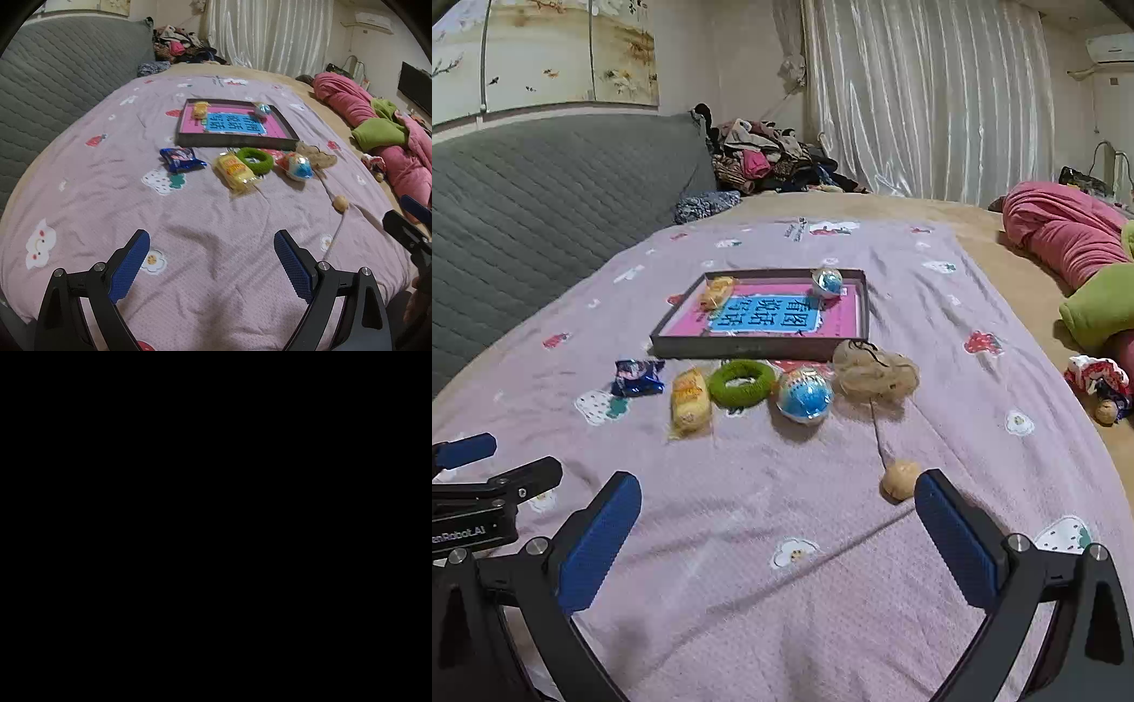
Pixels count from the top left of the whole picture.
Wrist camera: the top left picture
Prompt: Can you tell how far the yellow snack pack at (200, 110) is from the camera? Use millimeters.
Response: 455 millimeters

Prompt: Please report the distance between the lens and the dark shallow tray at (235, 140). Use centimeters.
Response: 37.3 centimeters

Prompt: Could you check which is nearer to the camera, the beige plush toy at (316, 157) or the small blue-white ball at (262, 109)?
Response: the beige plush toy

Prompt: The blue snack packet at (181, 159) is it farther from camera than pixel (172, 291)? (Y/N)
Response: Y

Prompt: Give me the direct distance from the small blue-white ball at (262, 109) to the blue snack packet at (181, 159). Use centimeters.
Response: 31.7 centimeters

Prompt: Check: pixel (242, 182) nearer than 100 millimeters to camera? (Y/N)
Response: N

